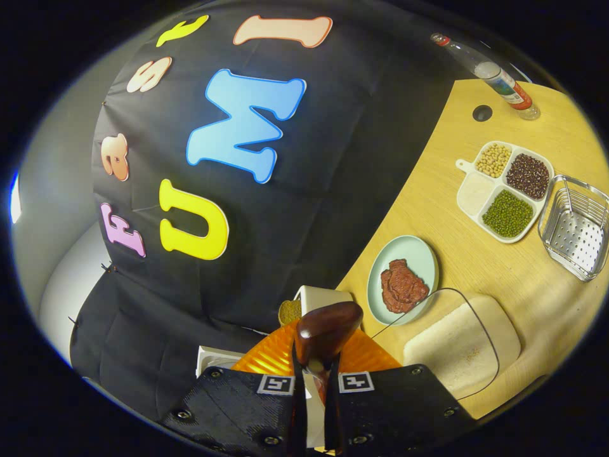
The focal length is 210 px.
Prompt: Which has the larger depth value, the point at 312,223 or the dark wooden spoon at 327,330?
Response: The point at 312,223, I'd say.

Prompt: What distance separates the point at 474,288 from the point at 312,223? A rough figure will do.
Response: Estimated: 0.49 meters.

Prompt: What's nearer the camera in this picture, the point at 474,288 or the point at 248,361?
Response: The point at 248,361, it seems.

